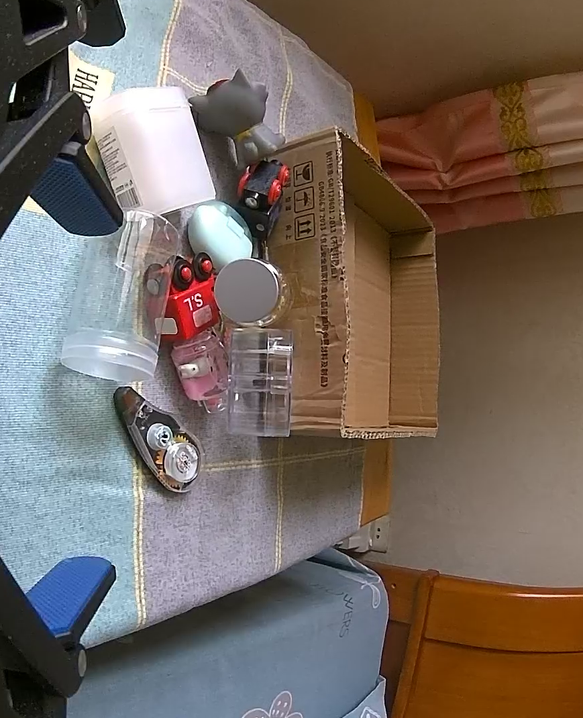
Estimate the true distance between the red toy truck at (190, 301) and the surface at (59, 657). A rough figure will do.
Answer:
0.26 m.
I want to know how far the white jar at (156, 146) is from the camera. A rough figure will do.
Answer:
0.28 m.
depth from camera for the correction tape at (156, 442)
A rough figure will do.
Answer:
0.30 m.
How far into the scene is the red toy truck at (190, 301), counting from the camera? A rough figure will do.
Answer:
0.31 m.
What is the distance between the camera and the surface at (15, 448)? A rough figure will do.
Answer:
0.23 m.
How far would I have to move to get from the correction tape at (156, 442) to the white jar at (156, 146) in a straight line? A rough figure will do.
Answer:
0.18 m.
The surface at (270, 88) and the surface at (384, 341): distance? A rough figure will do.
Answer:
0.31 m.
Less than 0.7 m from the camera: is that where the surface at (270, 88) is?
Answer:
Yes.
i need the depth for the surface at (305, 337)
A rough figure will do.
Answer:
0.39 m.
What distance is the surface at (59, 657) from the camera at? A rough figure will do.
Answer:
0.07 m.
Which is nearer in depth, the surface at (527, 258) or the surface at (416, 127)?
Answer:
The surface at (416, 127).
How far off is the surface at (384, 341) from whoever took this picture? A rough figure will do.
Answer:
0.59 m.
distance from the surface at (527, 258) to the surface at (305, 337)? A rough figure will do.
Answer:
0.84 m.
